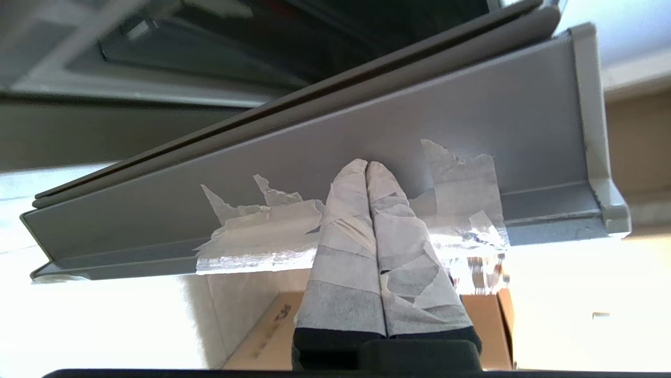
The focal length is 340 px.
> From the camera, how far is the point at 295,294? (Unit: m) Answer in a sentence.
The camera is 1.58 metres from the point at 295,294.
> I'd like the distance from the camera to the point at 201,314. (Unit: m) Tell me briefly.
Approximately 1.27 metres.
> Report the depth value at the point at 80,312. (Unit: m) Tell me briefly.
Somewhere near 0.97 metres.
> What's the distance to the point at 285,339 from the camera position? (Unit: m) Tell me briefly.
About 1.33 metres.
> Give the depth of the point at 140,343 relative to the camera. (Unit: m) Tell me briefly.
Somewhere near 1.07 metres.
> Tell me if the point at 163,289 is beyond 2 metres from the camera. (Y/N)
N
